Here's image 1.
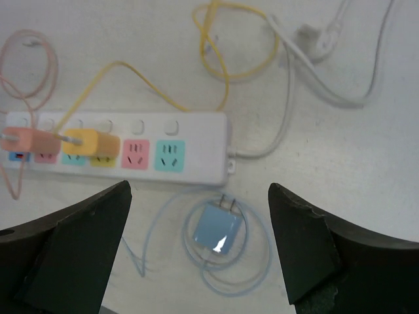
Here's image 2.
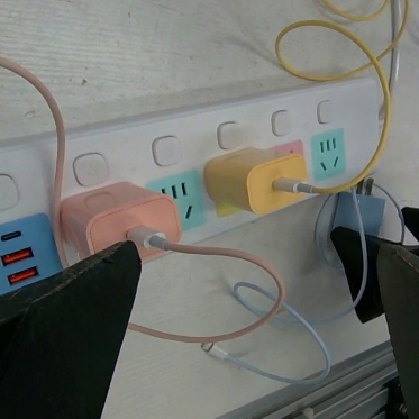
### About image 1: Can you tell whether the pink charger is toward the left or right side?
left

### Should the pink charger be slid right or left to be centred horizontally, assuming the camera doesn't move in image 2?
right

